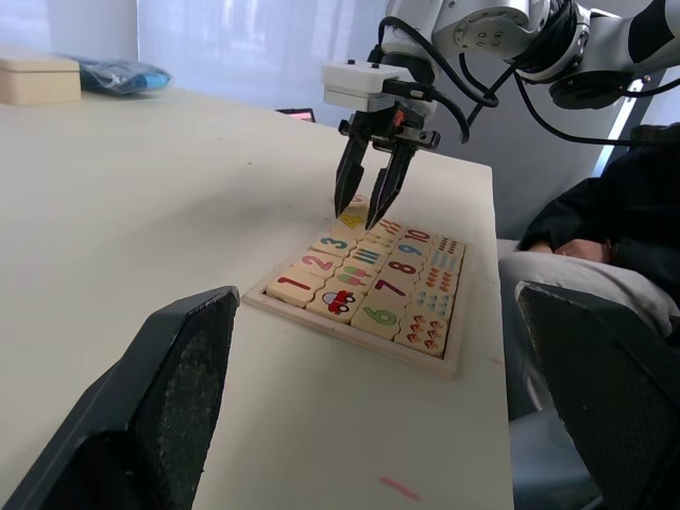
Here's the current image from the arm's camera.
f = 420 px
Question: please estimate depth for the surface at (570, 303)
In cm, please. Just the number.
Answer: 8.2

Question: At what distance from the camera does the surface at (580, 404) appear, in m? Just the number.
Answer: 0.078

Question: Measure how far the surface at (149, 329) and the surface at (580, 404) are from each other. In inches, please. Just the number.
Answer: 3.2

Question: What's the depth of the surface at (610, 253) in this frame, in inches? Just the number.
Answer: 34.5

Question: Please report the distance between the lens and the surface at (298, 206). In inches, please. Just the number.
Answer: 15.7

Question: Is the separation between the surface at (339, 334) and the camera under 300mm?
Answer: Yes

